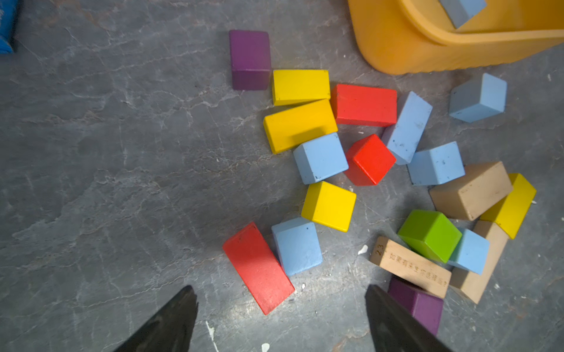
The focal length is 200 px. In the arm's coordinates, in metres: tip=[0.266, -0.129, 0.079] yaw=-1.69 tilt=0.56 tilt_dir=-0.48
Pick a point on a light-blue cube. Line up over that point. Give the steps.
Light-blue cube: at (298, 248)
Going straight down, the gripper lands at: (264, 251)
Error right in the image ≈ 0.023 m
Error up in the image ≈ 0.004 m
Image right, in the arm's axes = (cos(yaw), sin(yaw)) = (cos(-1.69), sin(-1.69)) = (-0.119, -0.993)
Image up, in the arm's axes = (-sin(yaw), cos(yaw)) = (0.993, -0.119)
Move = error right × image right + error up × image up = 0.023 × (-0.119, -0.993) + 0.004 × (0.993, -0.119) = (0.001, -0.023) m
Target = tip + move = (0.266, -0.129) + (0.001, -0.023) = (0.267, -0.152) m
Length of the move = √(0.001² + (-0.023)²) = 0.023 m
Already lined up (within 0.02 m)? 0.023 ≥ 0.02, so no
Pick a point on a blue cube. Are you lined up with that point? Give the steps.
Blue cube: at (435, 166)
Going straight down, the gripper lands at: (264, 251)
Error right in the image ≈ 0.148 m
Error up in the image ≈ 0.061 m
Image right, in the arm's axes = (cos(yaw), sin(yaw)) = (cos(-1.69), sin(-1.69)) = (-0.119, -0.993)
Image up, in the arm's axes = (-sin(yaw), cos(yaw)) = (0.993, -0.119)
Move = error right × image right + error up × image up = 0.148 × (-0.119, -0.993) + 0.061 × (0.993, -0.119) = (0.043, -0.154) m
Target = tip + move = (0.266, -0.129) + (0.043, -0.154) = (0.309, -0.283) m
Length of the move = √(0.043² + (-0.154)²) = 0.160 m
Lined up (within 0.02 m)? 0.160 ≥ 0.02, so no
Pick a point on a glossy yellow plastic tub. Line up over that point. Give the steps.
Glossy yellow plastic tub: at (408, 37)
Going straight down, the gripper lands at: (264, 251)
Error right in the image ≈ 0.101 m
Error up in the image ≈ 0.147 m
Image right, in the arm's axes = (cos(yaw), sin(yaw)) = (cos(-1.69), sin(-1.69)) = (-0.119, -0.993)
Image up, in the arm's axes = (-sin(yaw), cos(yaw)) = (0.993, -0.119)
Move = error right × image right + error up × image up = 0.101 × (-0.119, -0.993) + 0.147 × (0.993, -0.119) = (0.134, -0.118) m
Target = tip + move = (0.266, -0.129) + (0.134, -0.118) = (0.400, -0.247) m
Length of the move = √(0.134² + (-0.118)²) = 0.179 m
Already lined up (within 0.02 m)? 0.179 ≥ 0.02, so no
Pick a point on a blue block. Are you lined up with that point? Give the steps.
Blue block: at (478, 97)
Going straight down, the gripper lands at: (264, 251)
Error right in the image ≈ 0.203 m
Error up in the image ≈ 0.124 m
Image right, in the arm's axes = (cos(yaw), sin(yaw)) = (cos(-1.69), sin(-1.69)) = (-0.119, -0.993)
Image up, in the arm's axes = (-sin(yaw), cos(yaw)) = (0.993, -0.119)
Move = error right × image right + error up × image up = 0.203 × (-0.119, -0.993) + 0.124 × (0.993, -0.119) = (0.099, -0.216) m
Target = tip + move = (0.266, -0.129) + (0.099, -0.216) = (0.365, -0.345) m
Length of the move = √(0.099² + (-0.216)²) = 0.238 m
Lined up (within 0.02 m)? 0.238 ≥ 0.02, so no
